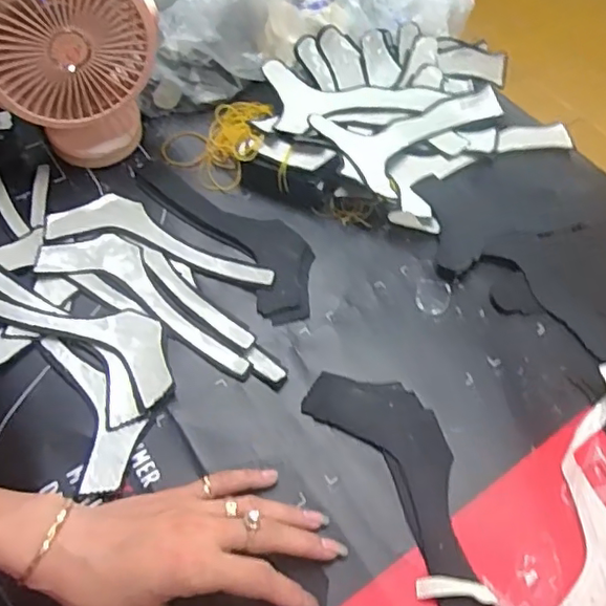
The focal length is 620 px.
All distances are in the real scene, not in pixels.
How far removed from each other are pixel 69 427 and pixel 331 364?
181mm

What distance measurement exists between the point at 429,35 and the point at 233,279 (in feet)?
0.978

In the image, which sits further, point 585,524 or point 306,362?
point 306,362

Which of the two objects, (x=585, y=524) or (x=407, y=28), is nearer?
(x=585, y=524)

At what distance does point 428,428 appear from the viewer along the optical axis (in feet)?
1.353

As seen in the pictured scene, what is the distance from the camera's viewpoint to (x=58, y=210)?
488mm

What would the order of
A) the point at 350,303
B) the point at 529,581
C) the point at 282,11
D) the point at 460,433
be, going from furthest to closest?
the point at 282,11 → the point at 350,303 → the point at 460,433 → the point at 529,581

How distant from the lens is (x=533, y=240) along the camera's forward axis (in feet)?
1.601

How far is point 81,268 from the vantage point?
1.535ft

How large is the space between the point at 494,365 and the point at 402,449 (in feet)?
0.305

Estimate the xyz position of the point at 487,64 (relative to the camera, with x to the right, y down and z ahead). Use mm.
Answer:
(174, -226, 582)

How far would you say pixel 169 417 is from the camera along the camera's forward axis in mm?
417

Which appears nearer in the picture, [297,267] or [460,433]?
[460,433]

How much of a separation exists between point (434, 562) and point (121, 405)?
0.727 ft

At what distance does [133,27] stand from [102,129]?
0.092 m

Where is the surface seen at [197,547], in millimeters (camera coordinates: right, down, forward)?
(-56, 130, 333)

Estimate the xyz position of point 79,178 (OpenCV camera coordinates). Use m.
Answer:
(-0.191, -0.106, 0.522)

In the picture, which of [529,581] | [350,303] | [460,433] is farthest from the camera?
[350,303]

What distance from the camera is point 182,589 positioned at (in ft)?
1.069

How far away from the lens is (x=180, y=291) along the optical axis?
1.519ft

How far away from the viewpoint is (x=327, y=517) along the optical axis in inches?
15.20

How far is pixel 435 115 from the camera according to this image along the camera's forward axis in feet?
1.777

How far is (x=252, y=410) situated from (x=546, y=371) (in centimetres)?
20.7
